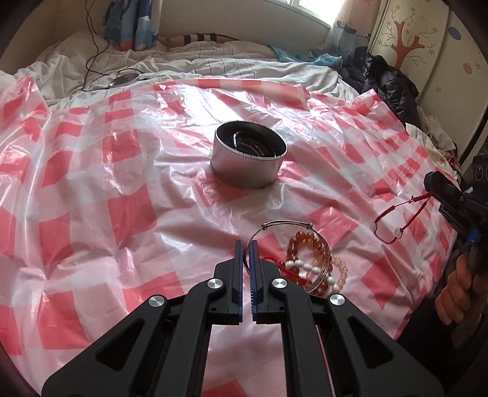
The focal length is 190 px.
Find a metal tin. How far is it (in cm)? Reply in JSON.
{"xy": [249, 161], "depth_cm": 21.1}
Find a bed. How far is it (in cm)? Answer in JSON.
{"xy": [231, 65], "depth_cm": 58.4}
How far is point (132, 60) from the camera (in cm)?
49.0
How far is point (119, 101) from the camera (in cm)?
30.5
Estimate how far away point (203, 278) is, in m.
0.156
